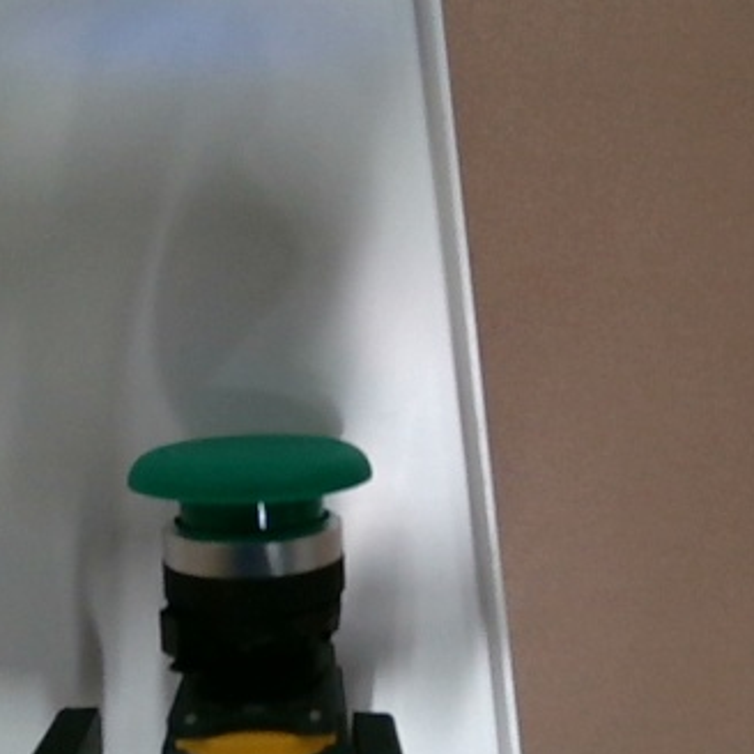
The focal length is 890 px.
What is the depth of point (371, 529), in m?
0.170
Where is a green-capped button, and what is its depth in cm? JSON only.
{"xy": [256, 483], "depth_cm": 13.1}
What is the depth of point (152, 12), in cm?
15.4
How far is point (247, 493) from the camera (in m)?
0.130
